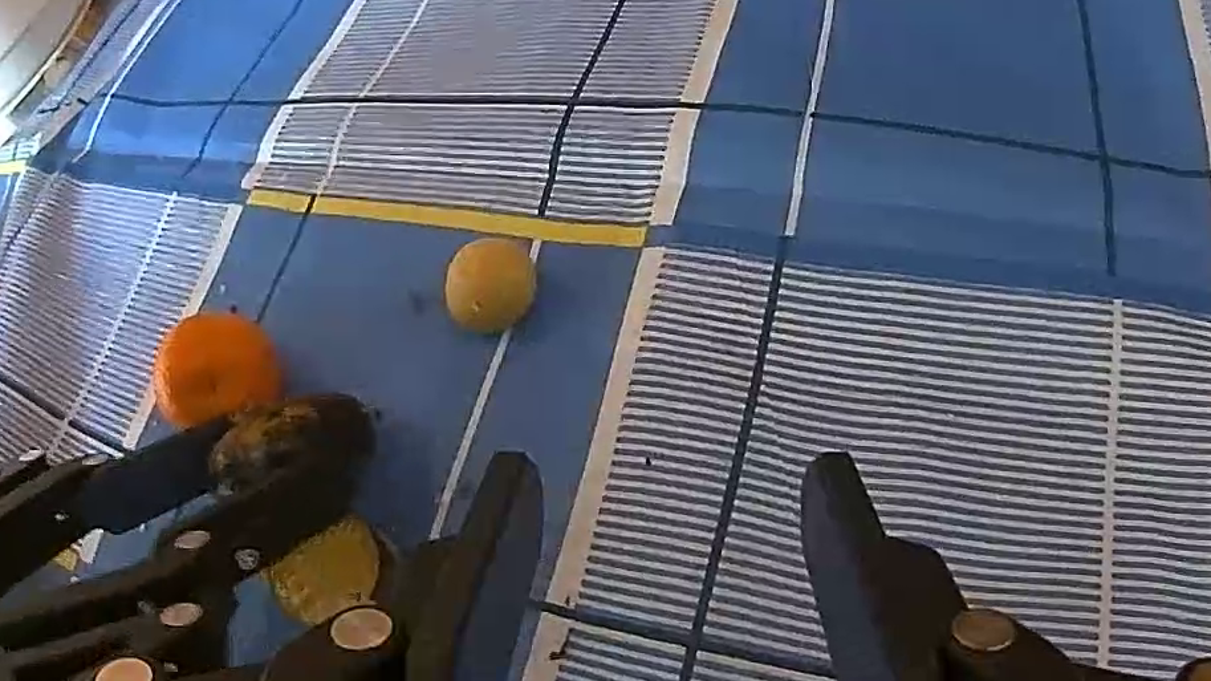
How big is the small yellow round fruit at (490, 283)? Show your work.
Real size: about 2.7 cm
Opposite edges: (490, 238), (490, 333)
Apparent size = 333 - 238 = 95 px
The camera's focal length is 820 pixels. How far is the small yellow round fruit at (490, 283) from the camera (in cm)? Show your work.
Depth = focal length * real size / apparent size = 820 * 2.7 / 95 = 23.3 cm
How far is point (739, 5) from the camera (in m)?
0.28
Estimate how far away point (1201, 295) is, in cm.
19.4
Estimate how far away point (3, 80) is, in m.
0.36
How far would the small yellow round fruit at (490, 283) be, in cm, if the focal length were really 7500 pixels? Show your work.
Depth = focal length * real size / apparent size = 7500 * 2.7 / 95 = 213.2 cm
